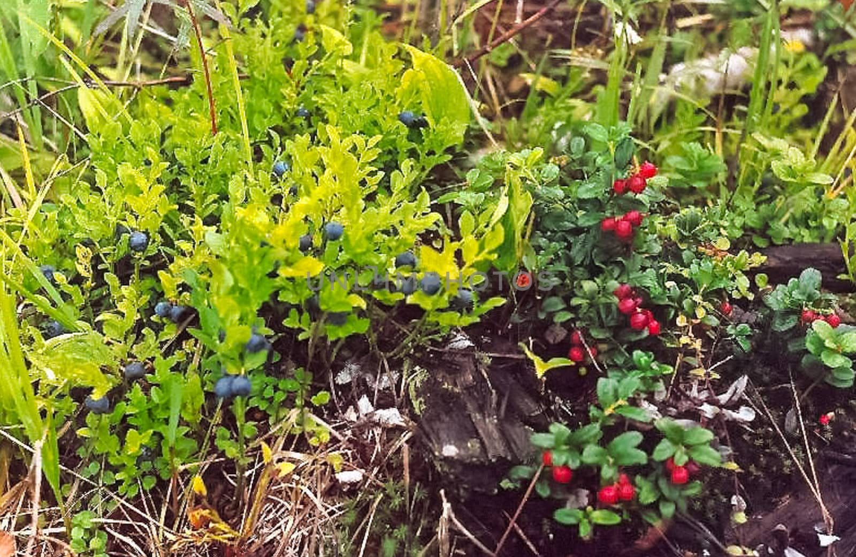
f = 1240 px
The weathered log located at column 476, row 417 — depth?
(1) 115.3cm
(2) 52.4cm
2
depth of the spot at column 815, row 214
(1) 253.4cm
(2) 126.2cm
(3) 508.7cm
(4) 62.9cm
4
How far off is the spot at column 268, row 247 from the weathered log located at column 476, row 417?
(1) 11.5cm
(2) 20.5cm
1
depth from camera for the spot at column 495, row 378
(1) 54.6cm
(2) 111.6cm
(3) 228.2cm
1
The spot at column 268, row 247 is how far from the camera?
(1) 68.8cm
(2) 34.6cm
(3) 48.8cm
3
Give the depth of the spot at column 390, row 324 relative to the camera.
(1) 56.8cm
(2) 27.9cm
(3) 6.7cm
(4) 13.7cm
1
